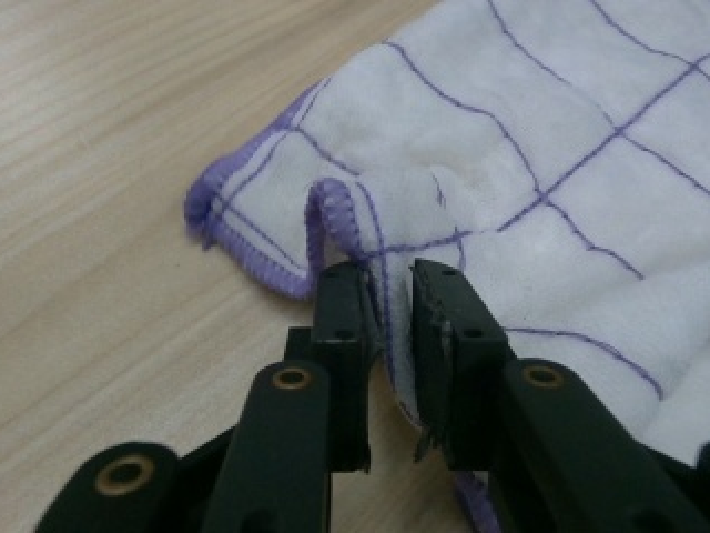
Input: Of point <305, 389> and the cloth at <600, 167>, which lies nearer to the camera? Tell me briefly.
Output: Checking point <305, 389> against the cloth at <600, 167>, the one with less depth is point <305, 389>.
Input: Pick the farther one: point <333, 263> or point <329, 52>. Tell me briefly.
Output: Looking at point <333, 263> and point <329, 52>, the one further back is point <329, 52>.
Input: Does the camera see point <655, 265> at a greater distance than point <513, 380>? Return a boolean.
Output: true
